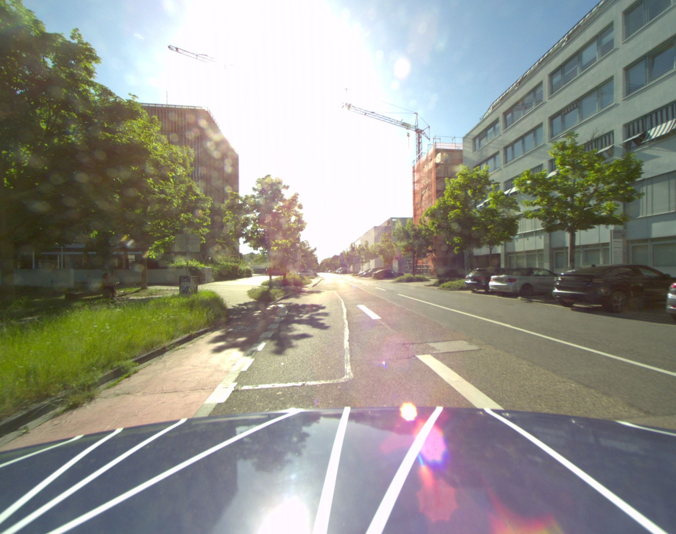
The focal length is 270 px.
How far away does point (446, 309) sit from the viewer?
10196mm

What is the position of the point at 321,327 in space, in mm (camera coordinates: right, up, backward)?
(-416, -1695, -7703)

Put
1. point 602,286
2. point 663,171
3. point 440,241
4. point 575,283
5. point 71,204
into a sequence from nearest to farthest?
point 602,286 < point 575,283 < point 71,204 < point 663,171 < point 440,241

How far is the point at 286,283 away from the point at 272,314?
1404cm

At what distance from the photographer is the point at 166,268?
2411 cm

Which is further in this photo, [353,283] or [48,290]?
[353,283]

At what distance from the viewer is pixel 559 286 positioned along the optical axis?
9066 millimetres

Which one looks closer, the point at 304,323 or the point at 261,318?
the point at 304,323

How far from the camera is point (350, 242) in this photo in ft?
250

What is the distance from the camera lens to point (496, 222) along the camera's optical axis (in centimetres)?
1724

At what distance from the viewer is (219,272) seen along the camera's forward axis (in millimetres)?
30351

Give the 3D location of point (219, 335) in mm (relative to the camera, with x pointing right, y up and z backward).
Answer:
(-3063, -1784, -7234)

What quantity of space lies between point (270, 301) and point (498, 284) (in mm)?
11327

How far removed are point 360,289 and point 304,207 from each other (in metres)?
6.85

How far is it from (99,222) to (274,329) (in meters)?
7.37

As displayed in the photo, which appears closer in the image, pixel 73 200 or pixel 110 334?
pixel 110 334

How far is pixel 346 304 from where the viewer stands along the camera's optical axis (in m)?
12.2

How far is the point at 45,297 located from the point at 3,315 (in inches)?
288

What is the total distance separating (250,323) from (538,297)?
12.4m

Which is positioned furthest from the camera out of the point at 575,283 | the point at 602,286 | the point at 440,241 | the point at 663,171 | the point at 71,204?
the point at 440,241

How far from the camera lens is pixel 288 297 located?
50.8ft

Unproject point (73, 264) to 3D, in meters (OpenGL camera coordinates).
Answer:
(-41.18, 0.43, -44.37)

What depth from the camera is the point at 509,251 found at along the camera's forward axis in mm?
26977
